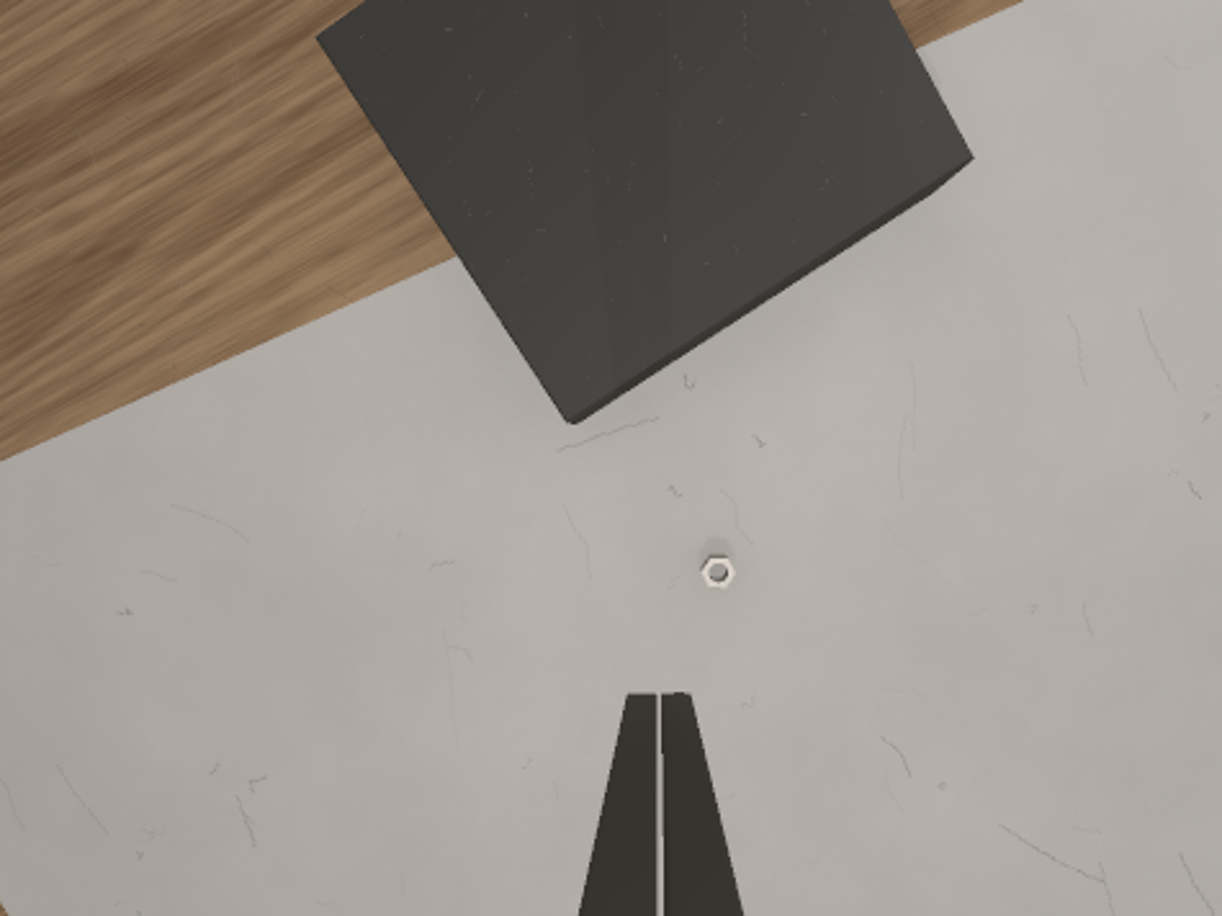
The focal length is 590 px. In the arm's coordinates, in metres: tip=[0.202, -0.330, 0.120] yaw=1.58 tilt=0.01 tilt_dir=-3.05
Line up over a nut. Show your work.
Nut: at (724, 580)
Going straight down, the gripper lands at: (658, 604)
Offset right in the picture ≈ 0.021 m
Offset up in the picture ≈ 0.009 m
Picture right, in the arm's axes = (cos(yaw), sin(yaw)) = (cos(1.58), sin(1.58)) = (-0.009, 1.000)
Picture up, in the arm's axes = (-sin(yaw), cos(yaw)) = (-1.000, -0.009)
Move = offset right × picture right + offset up × picture up = 0.021 × (-0.009, 1.000) + 0.009 × (-1.000, -0.009) = (-0.009, 0.021) m
New position = tip + move = (0.202, -0.330) + (-0.009, 0.021) = (0.193, -0.309) m
Distance to move = √((-0.009)² + 0.021²) = 0.023 m
Lined up before the move (within 0.02 m)? 0.023 ≥ 0.02, so no
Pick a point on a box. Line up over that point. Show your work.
Box: at (644, 158)
Going straight down, the gripper lands at: (658, 604)
Offset right in the picture ≈ -0.002 m
Offset up in the picture ≈ 0.129 m
Picture right, in the arm's axes = (cos(yaw), sin(yaw)) = (cos(1.58), sin(1.58)) = (-0.009, 1.000)
Picture up, in the arm's axes = (-sin(yaw), cos(yaw)) = (-1.000, -0.009)
Move = offset right × picture right + offset up × picture up = -0.002 × (-0.009, 1.000) + 0.129 × (-1.000, -0.009) = (-0.129, -0.003) m
New position = tip + move = (0.202, -0.330) + (-0.129, -0.003) = (0.073, -0.333) m
Distance to move = √((-0.129)² + (-0.003)²) = 0.129 m
Lined up before the move (within 0.02 m)? 0.129 ≥ 0.02, so no
